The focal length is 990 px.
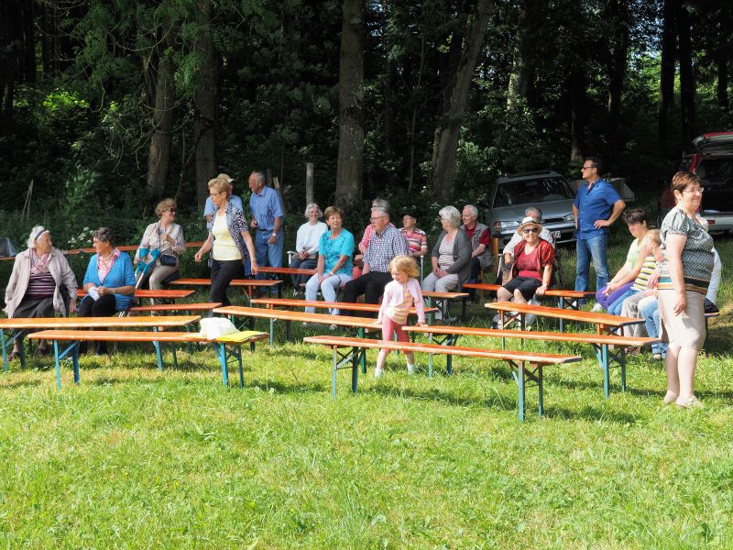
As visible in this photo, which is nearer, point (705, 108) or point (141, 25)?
point (141, 25)

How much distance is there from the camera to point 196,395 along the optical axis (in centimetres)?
780

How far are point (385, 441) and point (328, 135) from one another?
19.6 meters

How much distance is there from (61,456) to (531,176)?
1263cm

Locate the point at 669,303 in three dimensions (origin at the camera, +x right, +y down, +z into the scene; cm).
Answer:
(221, 21, 720)

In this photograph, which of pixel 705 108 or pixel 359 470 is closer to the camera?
pixel 359 470

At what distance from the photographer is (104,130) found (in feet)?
73.4

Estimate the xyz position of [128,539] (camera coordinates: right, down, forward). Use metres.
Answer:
(-1.21, 1.34, 5.00)

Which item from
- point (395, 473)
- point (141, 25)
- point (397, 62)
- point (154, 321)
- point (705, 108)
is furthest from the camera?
point (705, 108)

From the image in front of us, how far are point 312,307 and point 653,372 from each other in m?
4.35

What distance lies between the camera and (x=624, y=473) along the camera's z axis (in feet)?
18.9

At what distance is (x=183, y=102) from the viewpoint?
68.5ft

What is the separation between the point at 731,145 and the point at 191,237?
10.3 metres

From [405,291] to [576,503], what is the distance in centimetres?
367

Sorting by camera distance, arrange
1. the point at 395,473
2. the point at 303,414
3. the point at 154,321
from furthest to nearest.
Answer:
1. the point at 154,321
2. the point at 303,414
3. the point at 395,473

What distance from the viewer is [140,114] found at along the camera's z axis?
18422 millimetres

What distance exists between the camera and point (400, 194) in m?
20.3

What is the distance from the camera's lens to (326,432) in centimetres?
667

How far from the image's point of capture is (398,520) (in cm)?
516

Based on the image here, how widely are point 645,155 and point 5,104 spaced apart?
64.2 feet

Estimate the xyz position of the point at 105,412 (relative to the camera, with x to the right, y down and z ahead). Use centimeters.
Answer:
(-192, 101, 724)

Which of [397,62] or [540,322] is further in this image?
[397,62]

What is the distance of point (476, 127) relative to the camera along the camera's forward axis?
25.0 meters
